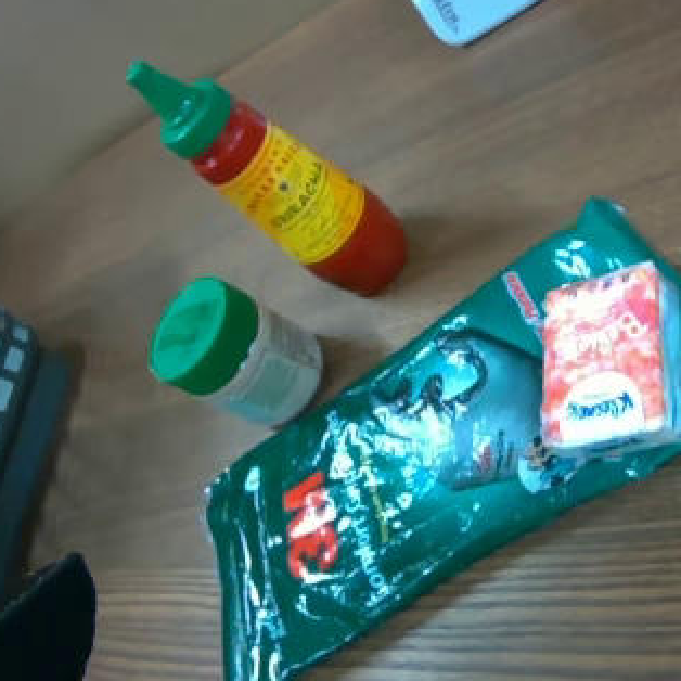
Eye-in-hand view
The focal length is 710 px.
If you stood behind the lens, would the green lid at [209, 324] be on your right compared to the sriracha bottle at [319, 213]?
No.
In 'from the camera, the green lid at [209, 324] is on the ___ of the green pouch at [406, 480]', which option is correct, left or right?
Left.
